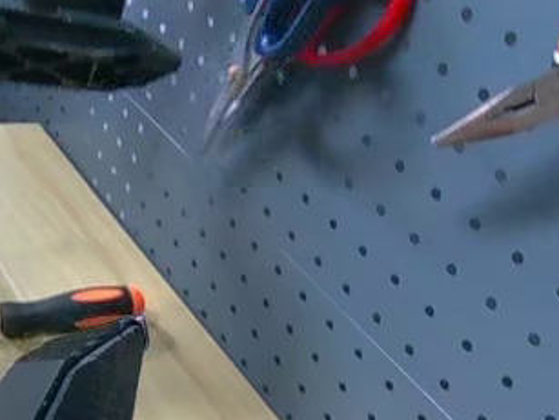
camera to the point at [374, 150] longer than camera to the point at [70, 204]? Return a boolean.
False
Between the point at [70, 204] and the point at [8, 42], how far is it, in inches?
~11.5 inches.
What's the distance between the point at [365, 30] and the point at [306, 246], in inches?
~4.4 inches.
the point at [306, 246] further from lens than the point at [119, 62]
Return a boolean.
True
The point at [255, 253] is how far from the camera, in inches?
~16.1 inches.
